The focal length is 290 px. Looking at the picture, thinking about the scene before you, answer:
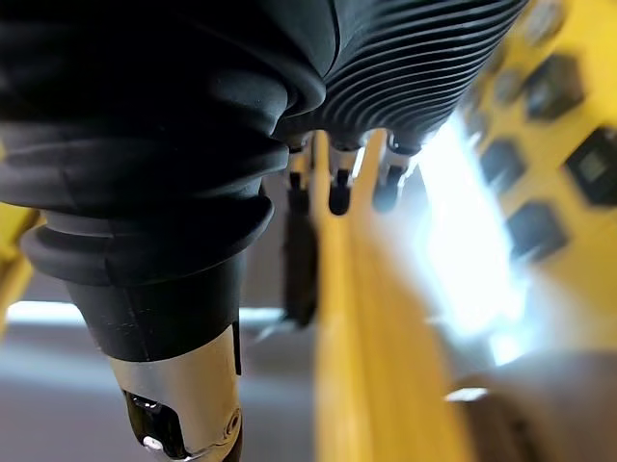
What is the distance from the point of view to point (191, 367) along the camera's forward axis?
2.97 inches

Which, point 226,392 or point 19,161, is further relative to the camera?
point 226,392

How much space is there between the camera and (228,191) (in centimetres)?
6.0

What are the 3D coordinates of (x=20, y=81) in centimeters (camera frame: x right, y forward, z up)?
(-3.8, 3.9, 2.2)

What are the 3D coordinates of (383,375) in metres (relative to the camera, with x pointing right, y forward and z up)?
(0.059, 0.210, -0.097)

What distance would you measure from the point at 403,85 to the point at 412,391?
0.207 m

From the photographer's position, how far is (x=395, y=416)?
0.198 m

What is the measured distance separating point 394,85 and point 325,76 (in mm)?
21

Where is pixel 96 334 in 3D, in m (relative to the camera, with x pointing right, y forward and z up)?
(-0.048, 0.069, -0.022)

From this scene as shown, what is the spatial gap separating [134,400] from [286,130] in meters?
0.096

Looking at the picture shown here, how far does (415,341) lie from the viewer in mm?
232

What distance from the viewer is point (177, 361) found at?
0.239 feet

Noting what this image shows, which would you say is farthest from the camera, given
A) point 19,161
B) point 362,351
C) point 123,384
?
point 362,351

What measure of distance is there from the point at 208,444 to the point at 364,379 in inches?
5.62

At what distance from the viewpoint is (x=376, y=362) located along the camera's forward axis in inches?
8.40

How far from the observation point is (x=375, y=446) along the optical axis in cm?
18.6

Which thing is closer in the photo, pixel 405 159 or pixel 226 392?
pixel 226 392

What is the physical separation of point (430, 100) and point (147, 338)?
0.097 m

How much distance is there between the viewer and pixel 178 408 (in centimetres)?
7.9

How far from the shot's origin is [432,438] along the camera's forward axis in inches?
7.74

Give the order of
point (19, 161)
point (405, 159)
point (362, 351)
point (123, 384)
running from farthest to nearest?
point (362, 351) > point (405, 159) > point (123, 384) > point (19, 161)
